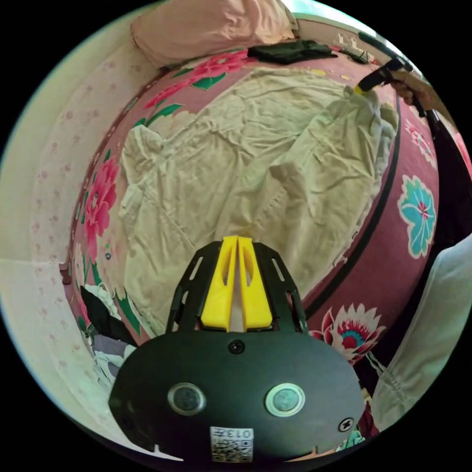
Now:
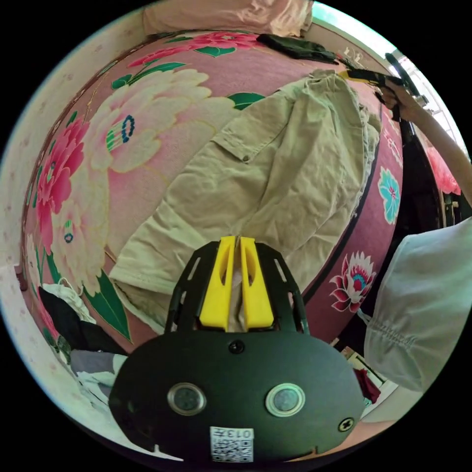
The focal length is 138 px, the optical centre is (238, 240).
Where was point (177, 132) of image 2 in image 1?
[166, 185]
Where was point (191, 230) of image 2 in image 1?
[172, 269]
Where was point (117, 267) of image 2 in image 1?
[129, 286]
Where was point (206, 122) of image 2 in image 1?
[186, 172]
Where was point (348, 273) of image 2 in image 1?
[333, 329]
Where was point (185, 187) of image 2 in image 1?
[169, 234]
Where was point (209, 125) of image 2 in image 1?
[187, 175]
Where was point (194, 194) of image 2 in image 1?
[174, 241]
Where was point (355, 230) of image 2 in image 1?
[348, 277]
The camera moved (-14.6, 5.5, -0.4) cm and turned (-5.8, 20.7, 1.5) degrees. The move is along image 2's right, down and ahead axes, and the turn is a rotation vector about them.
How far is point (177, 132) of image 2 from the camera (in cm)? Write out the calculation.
Match in image 1: (166, 185)
Lens distortion: too large to triangulate
Depth by eye ≈ 19.8 cm
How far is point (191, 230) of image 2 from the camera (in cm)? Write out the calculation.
Match in image 1: (172, 269)
Lens distortion: too large to triangulate
Depth by eye ≈ 20.5 cm
